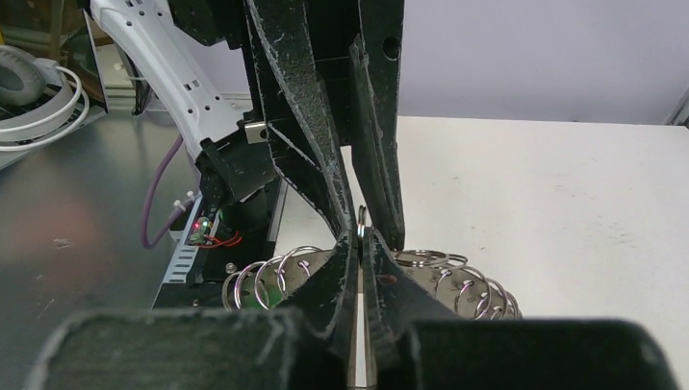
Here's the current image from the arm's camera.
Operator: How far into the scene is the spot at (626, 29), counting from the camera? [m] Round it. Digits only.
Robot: 0.65
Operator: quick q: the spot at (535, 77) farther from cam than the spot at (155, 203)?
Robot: yes
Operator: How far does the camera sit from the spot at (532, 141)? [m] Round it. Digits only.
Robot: 0.69
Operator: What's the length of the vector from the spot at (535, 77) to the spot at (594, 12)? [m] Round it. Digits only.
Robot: 0.13
